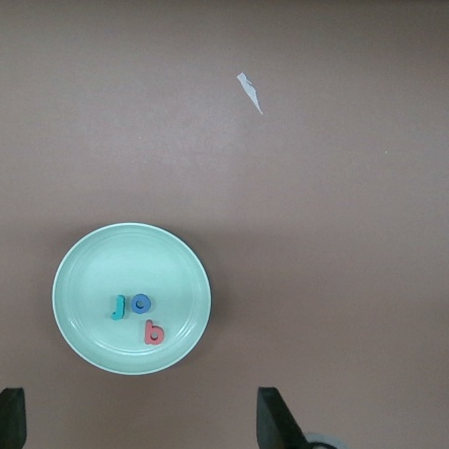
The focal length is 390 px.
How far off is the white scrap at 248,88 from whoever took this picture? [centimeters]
47.1 centimeters
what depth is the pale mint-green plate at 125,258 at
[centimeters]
50.5 centimeters
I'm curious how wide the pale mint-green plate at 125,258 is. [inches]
7.8 inches
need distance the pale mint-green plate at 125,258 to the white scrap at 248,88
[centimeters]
25.8 centimeters
